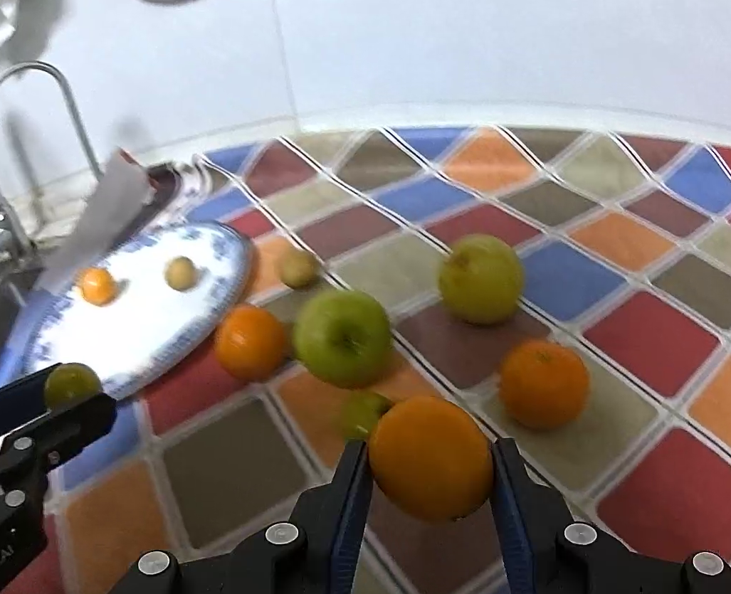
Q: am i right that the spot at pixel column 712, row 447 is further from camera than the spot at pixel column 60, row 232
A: no
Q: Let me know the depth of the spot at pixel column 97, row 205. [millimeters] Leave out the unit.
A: 420
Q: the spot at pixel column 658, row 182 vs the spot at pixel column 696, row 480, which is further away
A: spot at pixel column 658, row 182
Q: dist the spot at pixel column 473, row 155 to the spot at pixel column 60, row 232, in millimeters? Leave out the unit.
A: 594
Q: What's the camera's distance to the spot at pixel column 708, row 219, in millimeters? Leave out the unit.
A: 296
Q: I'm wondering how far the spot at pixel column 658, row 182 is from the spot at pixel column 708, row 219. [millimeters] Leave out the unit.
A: 66
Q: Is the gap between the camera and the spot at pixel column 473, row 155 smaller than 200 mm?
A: no
